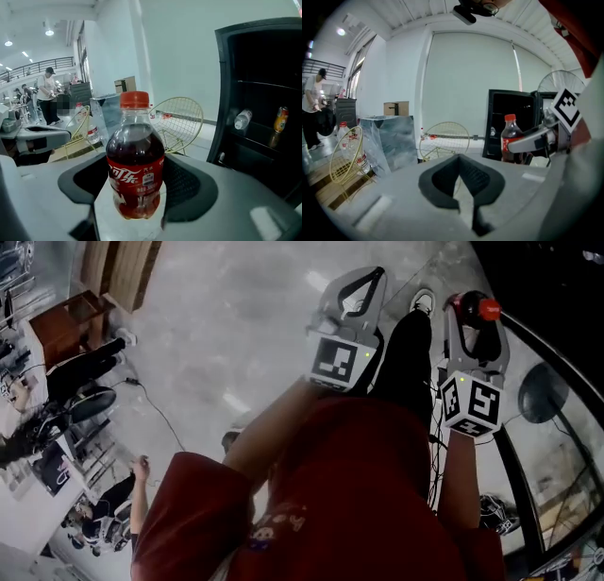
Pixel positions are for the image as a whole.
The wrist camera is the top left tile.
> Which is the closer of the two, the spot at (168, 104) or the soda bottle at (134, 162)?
Closer: the soda bottle at (134, 162)
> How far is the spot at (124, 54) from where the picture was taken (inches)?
I'd estimate 39.0in.
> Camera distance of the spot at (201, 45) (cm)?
It's 62.6cm away.
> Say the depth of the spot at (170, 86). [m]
It's about 1.031m away.
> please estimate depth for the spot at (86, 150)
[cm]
119.5cm.
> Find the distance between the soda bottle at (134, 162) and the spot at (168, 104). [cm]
It comes to 112.2cm.
